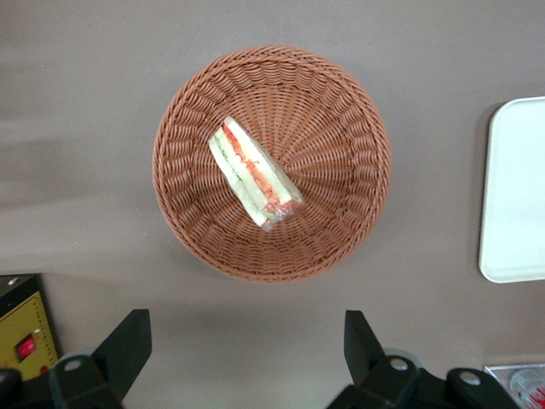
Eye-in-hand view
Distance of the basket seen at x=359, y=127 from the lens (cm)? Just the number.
40.8
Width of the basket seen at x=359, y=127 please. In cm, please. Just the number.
28.8
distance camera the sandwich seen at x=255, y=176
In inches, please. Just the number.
14.2
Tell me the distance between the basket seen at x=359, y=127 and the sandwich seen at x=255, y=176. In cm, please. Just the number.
15.0
